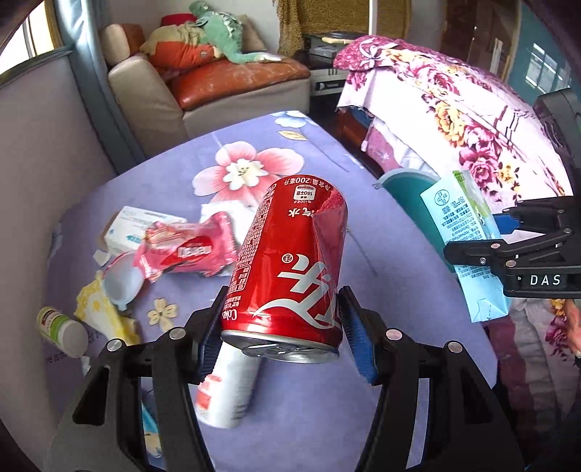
**Question:** Guess how far the surface at [396, 204] is from the lens. Give it in inches.
**Answer:** approximately 10.8 in

**Question:** Compute the depth of the surface at [303, 382] in camera coordinates. Give it in inches.
**Answer:** approximately 6.9 in

**Question:** Please identify which of the surface at [312, 85] and the surface at [340, 402] is nearest the camera.
**Answer:** the surface at [340, 402]

**Question:** Estimate the camera's range to the surface at [460, 257]. Give it in inches.
**Answer:** approximately 5.0 in

**Question:** Check which of the surface at [250, 319] and the surface at [317, 425] is farther from the camera.
**Answer:** the surface at [317, 425]

**Question:** What's the spatial distance between the surface at [250, 319] and the surface at [340, 402] (inches)?
**Answer:** approximately 6.5 in

**Question:** Quick check: how far is the surface at [312, 85] from the surface at [396, 204] (inches)?
**Answer:** approximately 50.0 in

